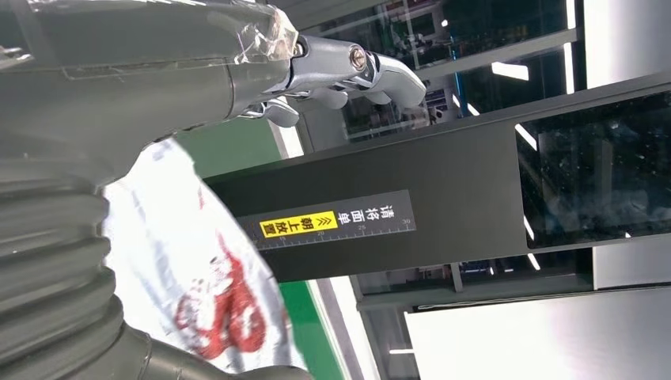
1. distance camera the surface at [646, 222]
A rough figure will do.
31 cm
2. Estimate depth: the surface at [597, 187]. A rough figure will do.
30 cm
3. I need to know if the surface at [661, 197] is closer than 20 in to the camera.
Yes
